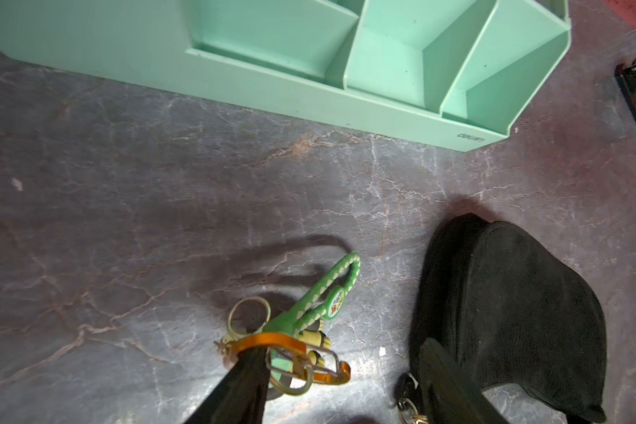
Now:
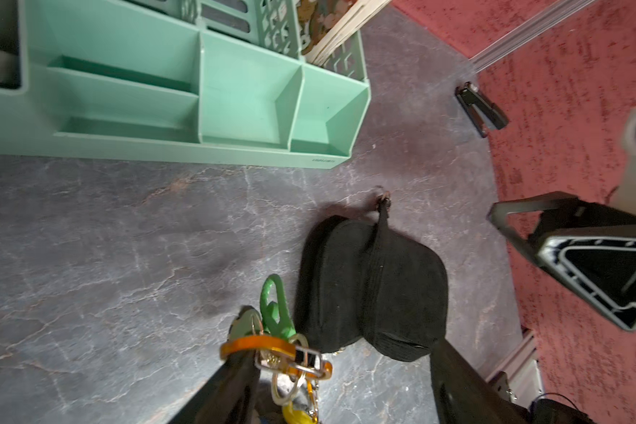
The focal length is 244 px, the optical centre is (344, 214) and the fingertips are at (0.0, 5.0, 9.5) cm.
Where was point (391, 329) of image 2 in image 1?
[534, 383]
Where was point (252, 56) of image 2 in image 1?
out of view
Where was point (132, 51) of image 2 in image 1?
out of view
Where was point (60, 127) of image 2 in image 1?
[193, 44]
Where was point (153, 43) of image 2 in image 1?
out of view
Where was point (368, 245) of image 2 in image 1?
[515, 260]
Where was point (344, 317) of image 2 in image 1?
[483, 357]
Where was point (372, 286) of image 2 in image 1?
[516, 318]
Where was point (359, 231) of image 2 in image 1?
[510, 240]
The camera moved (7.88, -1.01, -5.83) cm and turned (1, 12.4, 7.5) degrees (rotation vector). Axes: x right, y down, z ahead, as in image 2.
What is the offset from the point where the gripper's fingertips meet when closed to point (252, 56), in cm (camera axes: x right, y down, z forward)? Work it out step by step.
In image 1: out of view, so can't triangulate
Estimated depth ≈ 19.7 cm
Right of the camera ≈ -7.5 cm
Down from the camera ≈ -11.9 cm
From the fingertips = (right, down, depth) − fingertips = (-7.5, -11.9, 19.7) − (0.0, 5.0, 9.5) = (-7.5, -16.9, 10.2) cm
Would the fingertips close on that exact spot? no
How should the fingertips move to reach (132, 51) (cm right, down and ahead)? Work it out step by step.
In image 1: out of view, so can't triangulate
Estimated depth ≈ 17.2 cm
Right of the camera ≈ -15.0 cm
Down from the camera ≈ -10.8 cm
From the fingertips = (right, down, depth) − fingertips = (-15.0, -10.8, 17.2) − (0.0, 5.0, 9.5) = (-15.0, -15.8, 7.7) cm
Would the fingertips close on that exact spot? no
